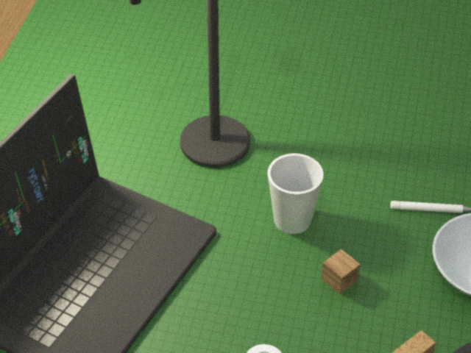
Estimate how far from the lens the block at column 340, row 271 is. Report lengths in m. 1.42 m
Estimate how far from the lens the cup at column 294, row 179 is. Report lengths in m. 1.51 m
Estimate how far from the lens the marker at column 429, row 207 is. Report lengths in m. 1.54 m
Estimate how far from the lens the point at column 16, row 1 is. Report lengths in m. 2.89 m
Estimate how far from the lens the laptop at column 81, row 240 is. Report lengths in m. 1.49 m
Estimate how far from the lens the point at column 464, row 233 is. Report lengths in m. 1.49 m
